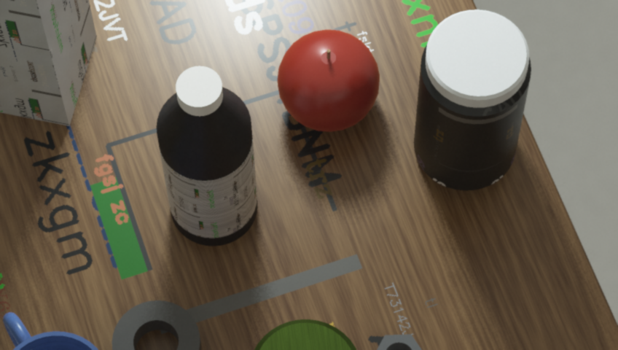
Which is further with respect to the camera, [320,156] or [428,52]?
[320,156]

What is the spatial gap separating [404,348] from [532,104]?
1189 millimetres

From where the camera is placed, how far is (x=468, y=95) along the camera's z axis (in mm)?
1318

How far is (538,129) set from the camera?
99.26 inches

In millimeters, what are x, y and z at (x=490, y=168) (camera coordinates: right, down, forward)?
(130, -5, 1414)

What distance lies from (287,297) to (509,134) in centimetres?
19.8

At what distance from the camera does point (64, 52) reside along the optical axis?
1.411 m

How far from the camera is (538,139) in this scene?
251.5cm

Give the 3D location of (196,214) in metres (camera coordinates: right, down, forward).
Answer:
(-0.079, 0.027, 1.382)

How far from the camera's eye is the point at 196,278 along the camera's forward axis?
142.0 centimetres

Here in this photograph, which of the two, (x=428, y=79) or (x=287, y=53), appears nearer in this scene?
(x=428, y=79)

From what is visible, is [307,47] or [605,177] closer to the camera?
[307,47]

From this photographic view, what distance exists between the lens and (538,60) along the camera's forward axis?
2.564 m

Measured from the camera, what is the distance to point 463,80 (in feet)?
4.339

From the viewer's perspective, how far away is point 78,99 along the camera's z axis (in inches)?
58.38

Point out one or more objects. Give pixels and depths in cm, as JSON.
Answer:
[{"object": "bottle", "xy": [208, 159], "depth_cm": 130.8}]

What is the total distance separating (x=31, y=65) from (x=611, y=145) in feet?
4.133

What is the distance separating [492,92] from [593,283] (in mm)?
184
